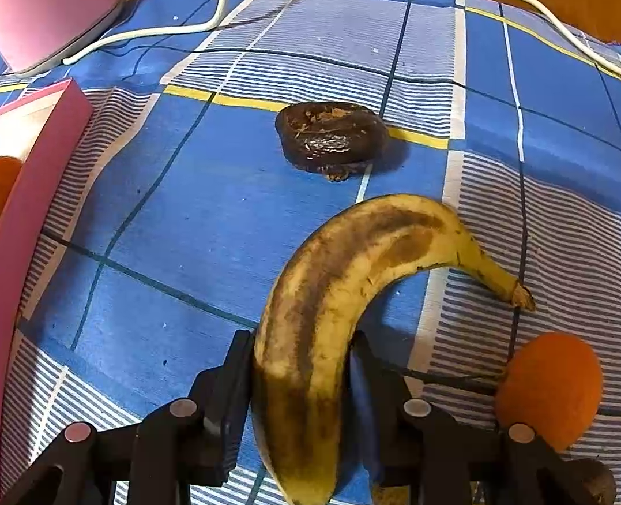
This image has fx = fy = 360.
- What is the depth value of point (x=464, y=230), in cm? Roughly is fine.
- 13cm.
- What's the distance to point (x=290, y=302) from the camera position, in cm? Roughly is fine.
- 11cm.
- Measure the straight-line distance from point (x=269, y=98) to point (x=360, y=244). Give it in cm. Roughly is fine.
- 11cm.
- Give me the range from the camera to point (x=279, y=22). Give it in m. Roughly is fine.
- 0.22m.
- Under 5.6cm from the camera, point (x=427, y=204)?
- Nope.
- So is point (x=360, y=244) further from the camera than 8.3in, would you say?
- Nope.
